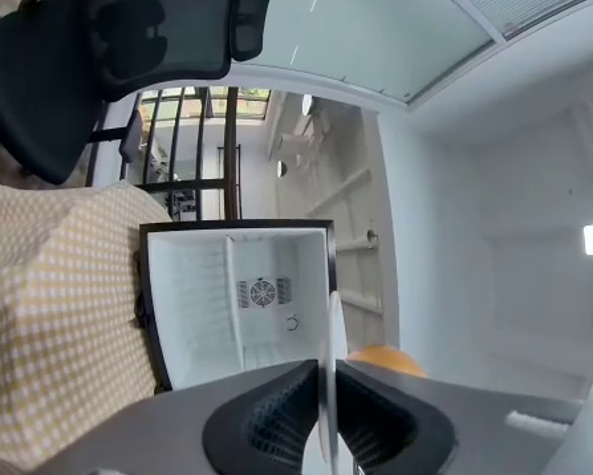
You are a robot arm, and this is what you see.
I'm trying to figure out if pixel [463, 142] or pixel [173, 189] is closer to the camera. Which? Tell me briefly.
Going with pixel [173, 189].
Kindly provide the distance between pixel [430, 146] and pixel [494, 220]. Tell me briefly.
Roughly 116.5 centimeters.
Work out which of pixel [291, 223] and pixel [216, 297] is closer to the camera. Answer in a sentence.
The nearer one is pixel [291, 223].
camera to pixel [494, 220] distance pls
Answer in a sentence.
Its depth is about 166.2 centimeters.
